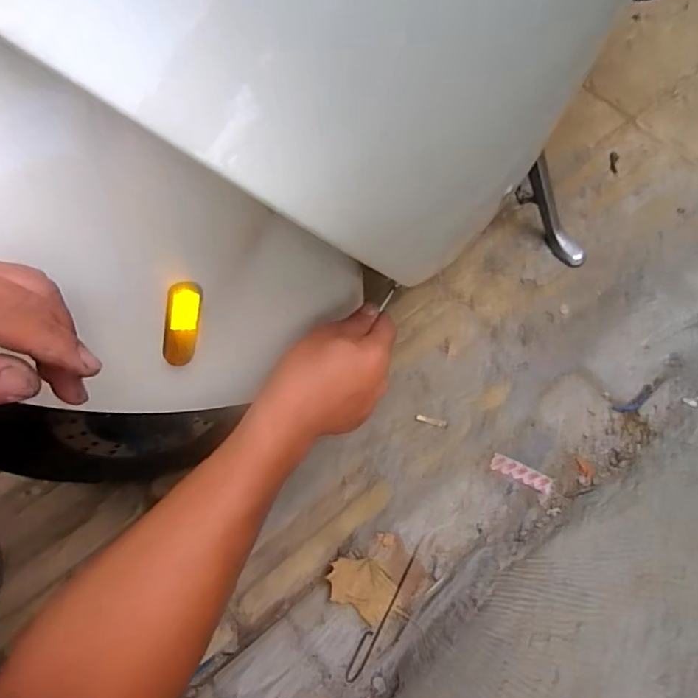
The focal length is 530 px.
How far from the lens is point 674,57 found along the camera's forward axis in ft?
3.344

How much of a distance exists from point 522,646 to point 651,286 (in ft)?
1.789

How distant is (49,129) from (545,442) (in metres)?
0.593

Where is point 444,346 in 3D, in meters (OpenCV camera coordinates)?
(0.135, 0.001, 0.736)

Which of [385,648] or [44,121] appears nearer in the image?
[44,121]

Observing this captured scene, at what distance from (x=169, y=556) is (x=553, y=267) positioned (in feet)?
2.245

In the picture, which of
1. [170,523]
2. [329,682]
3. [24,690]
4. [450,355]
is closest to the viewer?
[24,690]

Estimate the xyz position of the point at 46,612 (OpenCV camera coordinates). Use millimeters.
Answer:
(-169, 150, 296)

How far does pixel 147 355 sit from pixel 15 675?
19.5 centimetres

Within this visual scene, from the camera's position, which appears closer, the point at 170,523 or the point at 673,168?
the point at 170,523

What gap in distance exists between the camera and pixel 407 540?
1.998 ft

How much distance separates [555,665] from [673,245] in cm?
63.9

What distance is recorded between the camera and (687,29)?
3.481 feet

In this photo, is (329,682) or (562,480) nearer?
(329,682)

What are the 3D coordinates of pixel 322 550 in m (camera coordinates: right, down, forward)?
(-0.029, 0.240, 0.608)

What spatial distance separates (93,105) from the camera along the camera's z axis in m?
0.321

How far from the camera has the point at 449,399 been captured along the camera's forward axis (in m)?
0.694

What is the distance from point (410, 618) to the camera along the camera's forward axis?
0.563m

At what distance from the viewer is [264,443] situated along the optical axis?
34.5 cm

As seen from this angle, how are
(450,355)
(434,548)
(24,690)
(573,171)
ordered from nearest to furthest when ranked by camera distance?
(24,690) < (434,548) < (450,355) < (573,171)

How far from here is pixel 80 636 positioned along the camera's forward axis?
0.281 m

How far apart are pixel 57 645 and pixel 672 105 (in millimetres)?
1164

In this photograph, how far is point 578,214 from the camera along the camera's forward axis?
2.787 ft
